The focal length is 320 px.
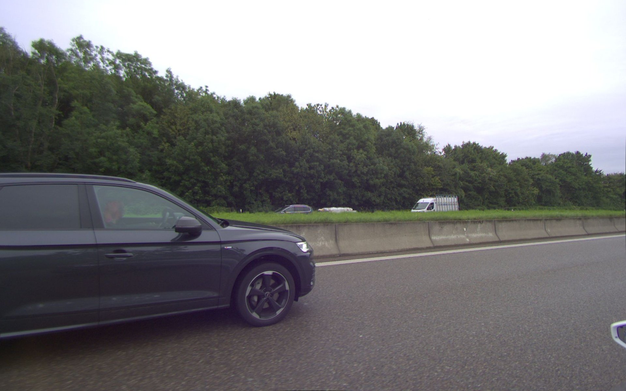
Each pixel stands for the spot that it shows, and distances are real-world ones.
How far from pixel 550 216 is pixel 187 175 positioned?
3189cm

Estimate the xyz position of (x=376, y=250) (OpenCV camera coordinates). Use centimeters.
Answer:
(169, 138, 883)

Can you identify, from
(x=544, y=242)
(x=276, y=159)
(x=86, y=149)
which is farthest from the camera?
(x=276, y=159)

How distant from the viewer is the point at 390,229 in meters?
9.39

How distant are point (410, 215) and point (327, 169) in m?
34.6

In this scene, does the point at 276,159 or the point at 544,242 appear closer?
the point at 544,242

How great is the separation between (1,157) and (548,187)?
95.4m

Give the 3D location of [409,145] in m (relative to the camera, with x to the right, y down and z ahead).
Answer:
(14.92, -8.03, 51.08)

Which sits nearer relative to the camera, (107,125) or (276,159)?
(107,125)

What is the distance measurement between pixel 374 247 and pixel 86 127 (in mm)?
32602

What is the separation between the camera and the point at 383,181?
49863 mm

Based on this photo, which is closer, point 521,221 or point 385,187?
point 521,221

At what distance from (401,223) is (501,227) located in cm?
510

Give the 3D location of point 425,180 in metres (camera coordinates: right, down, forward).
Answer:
(18.44, -2.79, 53.48)

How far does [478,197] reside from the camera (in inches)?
2373

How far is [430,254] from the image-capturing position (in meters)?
8.54

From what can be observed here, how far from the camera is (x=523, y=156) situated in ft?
260

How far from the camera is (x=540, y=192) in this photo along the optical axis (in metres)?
75.5

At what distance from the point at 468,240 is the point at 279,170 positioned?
99.1ft

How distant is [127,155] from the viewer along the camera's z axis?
1232 inches

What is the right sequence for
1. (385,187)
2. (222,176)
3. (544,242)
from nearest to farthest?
(544,242) < (222,176) < (385,187)

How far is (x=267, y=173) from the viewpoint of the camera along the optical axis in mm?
38689

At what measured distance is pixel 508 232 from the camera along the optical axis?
12210 mm
